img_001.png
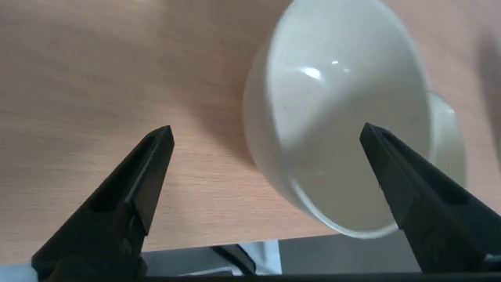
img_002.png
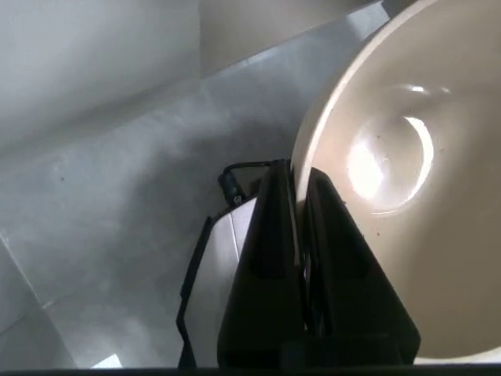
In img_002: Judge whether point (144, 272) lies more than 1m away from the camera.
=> no
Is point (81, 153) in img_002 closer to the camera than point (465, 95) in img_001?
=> no
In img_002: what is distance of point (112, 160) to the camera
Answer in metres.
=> 0.649
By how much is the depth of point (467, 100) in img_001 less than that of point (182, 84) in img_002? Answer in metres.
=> 0.121
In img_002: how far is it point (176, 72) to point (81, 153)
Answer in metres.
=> 0.292
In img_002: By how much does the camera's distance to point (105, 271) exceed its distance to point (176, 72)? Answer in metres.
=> 0.207
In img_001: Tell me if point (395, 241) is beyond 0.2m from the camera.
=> yes
